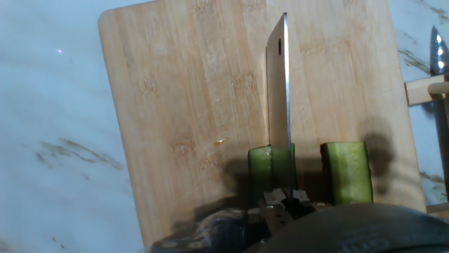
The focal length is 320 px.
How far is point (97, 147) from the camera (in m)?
0.279
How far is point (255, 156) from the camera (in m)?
0.247
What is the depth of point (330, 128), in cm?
26.1
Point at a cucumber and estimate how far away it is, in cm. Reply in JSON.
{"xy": [345, 157], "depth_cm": 24.2}
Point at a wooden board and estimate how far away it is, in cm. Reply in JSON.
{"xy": [184, 46], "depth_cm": 25.8}
